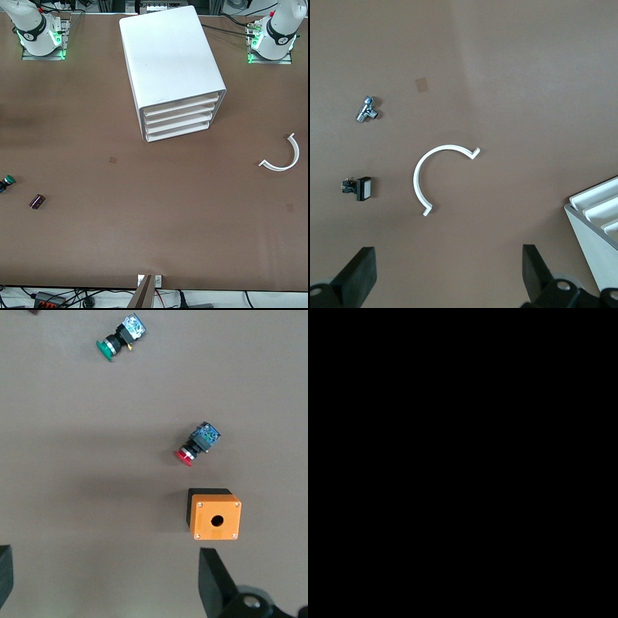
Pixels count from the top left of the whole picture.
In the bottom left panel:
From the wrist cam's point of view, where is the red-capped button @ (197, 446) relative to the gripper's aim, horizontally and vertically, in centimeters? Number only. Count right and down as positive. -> (+13, +0)
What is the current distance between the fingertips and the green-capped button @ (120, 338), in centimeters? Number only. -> 41
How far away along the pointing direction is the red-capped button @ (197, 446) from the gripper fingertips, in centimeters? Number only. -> 39
